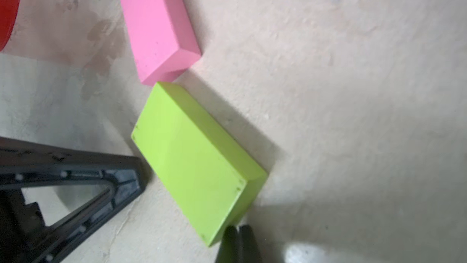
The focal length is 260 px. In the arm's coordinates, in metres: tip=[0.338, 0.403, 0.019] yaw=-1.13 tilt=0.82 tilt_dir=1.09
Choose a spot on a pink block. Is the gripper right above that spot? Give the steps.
Pink block: pixel (165, 50)
Where the gripper would land: (247, 241)
Error right in the image: about -0.030 m
Error up in the image: about 0.072 m
Image right, in the arm's axes = (cos(yaw), sin(yaw)) = (cos(-1.13), sin(-1.13)) = (0.427, -0.904)
Image up, in the arm's axes = (-sin(yaw), cos(yaw)) = (0.904, 0.427)
Move = error right * image right + error up * image up = -0.030 * (0.427, -0.904) + 0.072 * (0.904, 0.427) = (0.052, 0.058) m
Target = tip + move = (0.338, 0.403) + (0.052, 0.058) = (0.390, 0.461) m
Distance to move = sqrt(0.052^2 + 0.058^2) = 0.078 m
Lined up (within 0.02 m)? 0.078 >= 0.02, so no
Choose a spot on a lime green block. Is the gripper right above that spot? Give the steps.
Lime green block: pixel (211, 177)
Where the gripper would land: (247, 241)
Error right in the image: about -0.005 m
Error up in the image: about 0.024 m
Image right, in the arm's axes = (cos(yaw), sin(yaw)) = (cos(-1.13), sin(-1.13)) = (0.427, -0.904)
Image up, in the arm's axes = (-sin(yaw), cos(yaw)) = (0.904, 0.427)
Move = error right * image right + error up * image up = -0.005 * (0.427, -0.904) + 0.024 * (0.904, 0.427) = (0.020, 0.015) m
Target = tip + move = (0.338, 0.403) + (0.020, 0.015) = (0.358, 0.418) m
Distance to move = sqrt(0.020^2 + 0.015^2) = 0.025 m
Lined up (within 0.02 m)? 0.025 >= 0.02, so no
